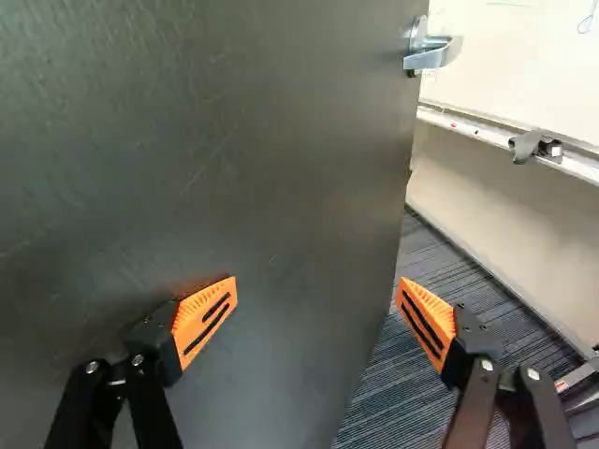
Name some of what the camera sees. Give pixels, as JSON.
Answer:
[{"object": "door", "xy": [235, 168]}]

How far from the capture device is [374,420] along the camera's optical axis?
0.766 meters

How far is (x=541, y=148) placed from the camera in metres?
0.648

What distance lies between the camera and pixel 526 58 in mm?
619

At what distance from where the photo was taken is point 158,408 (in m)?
0.085

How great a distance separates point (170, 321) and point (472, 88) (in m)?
1.133

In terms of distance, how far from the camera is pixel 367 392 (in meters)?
0.830

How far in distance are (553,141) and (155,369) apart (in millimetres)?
1004

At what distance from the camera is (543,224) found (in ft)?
2.727

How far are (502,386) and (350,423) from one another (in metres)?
0.908

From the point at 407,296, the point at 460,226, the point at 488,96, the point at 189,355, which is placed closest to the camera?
the point at 189,355

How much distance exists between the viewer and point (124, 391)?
100mm

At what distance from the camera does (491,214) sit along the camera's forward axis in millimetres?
1026

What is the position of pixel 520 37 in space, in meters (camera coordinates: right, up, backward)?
(0.621, 0.569, -0.614)

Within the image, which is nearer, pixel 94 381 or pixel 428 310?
pixel 94 381

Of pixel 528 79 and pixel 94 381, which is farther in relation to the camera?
pixel 528 79

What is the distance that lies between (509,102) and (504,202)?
433 mm

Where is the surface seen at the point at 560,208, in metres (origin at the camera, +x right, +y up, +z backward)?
(0.901, 0.091, -0.764)
